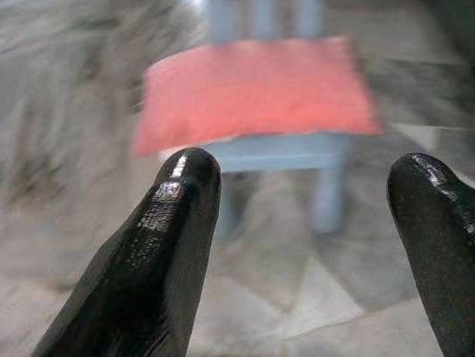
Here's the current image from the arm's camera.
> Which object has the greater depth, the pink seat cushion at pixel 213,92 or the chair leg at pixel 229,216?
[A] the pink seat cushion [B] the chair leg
B
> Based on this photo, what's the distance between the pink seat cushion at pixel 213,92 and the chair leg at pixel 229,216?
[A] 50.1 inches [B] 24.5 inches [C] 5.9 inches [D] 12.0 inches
D
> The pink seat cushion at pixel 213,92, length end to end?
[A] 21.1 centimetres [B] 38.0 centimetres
B
